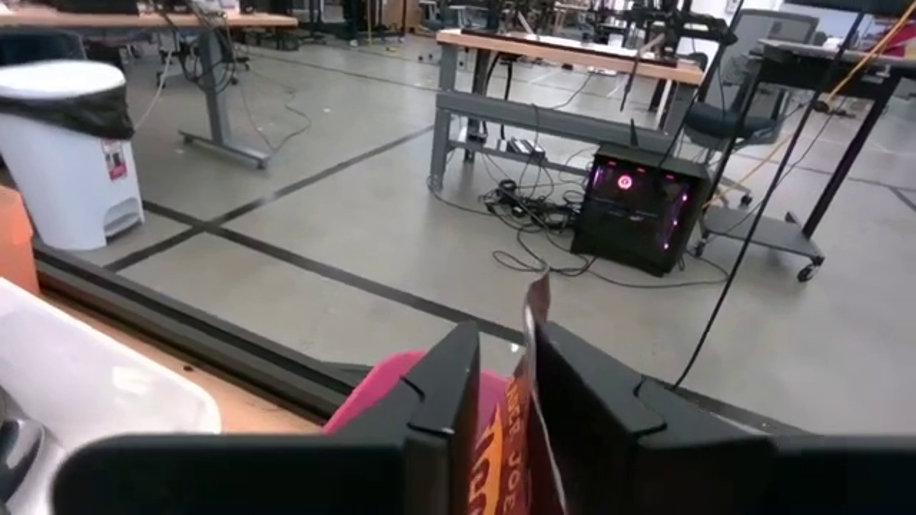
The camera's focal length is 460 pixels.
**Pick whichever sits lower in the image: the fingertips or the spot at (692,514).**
The spot at (692,514)

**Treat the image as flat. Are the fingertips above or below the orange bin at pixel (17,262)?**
Below

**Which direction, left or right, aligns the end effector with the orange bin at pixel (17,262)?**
Left

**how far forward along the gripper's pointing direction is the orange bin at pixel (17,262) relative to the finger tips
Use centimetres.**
Roughly 12.2 centimetres

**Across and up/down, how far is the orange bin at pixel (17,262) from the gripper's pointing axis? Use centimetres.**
Left 23.6 centimetres / down 2.8 centimetres

